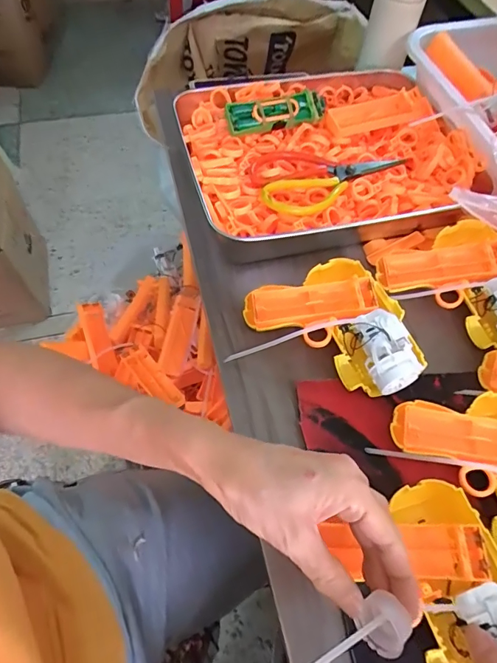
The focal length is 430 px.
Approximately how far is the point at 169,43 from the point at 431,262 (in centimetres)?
67.2

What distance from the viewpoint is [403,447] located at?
0.330 m

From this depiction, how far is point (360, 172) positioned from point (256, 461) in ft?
1.130

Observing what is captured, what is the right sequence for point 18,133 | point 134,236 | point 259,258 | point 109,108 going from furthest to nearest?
point 109,108
point 18,133
point 134,236
point 259,258

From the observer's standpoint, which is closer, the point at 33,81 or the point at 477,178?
the point at 477,178

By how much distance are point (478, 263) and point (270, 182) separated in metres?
0.217

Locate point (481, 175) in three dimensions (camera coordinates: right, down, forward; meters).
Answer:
(0.253, -0.169, 0.466)

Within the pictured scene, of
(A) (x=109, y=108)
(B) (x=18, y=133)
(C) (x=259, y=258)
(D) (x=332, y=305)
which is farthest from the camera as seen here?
(A) (x=109, y=108)

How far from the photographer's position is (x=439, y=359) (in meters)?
0.404

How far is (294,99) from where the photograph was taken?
47.5cm

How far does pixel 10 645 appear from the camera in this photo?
0.717 feet

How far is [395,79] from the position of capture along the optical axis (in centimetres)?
54.7

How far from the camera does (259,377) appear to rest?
14.74 inches

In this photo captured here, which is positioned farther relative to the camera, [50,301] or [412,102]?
[50,301]

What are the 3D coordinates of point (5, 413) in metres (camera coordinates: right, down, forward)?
(-0.163, 0.055, 0.288)

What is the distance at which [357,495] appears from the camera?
0.236 meters

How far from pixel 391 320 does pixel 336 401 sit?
82mm

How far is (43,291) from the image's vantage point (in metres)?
1.254

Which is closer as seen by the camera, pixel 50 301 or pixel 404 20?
pixel 404 20

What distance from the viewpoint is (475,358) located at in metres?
0.395

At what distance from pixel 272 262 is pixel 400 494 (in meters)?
0.244

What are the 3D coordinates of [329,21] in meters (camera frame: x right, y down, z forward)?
(0.155, -0.591, 0.818)

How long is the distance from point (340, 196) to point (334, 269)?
8.5 centimetres
